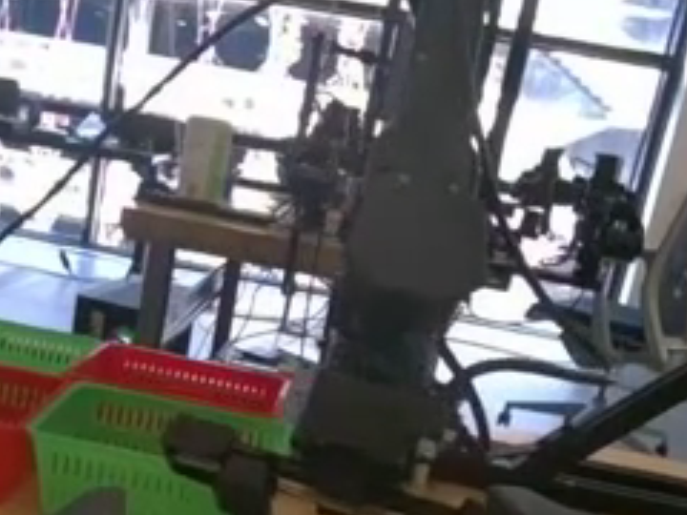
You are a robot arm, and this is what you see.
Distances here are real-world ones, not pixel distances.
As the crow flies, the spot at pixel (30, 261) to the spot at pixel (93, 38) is 102 cm.
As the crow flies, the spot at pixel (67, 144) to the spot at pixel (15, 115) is 32 cm.
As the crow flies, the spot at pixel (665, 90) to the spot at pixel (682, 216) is 118 cm.
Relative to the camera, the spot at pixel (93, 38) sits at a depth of 407 cm.
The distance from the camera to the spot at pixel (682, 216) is 336 cm.
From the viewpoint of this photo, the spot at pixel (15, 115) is 388 cm away.
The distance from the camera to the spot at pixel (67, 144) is 376 cm.
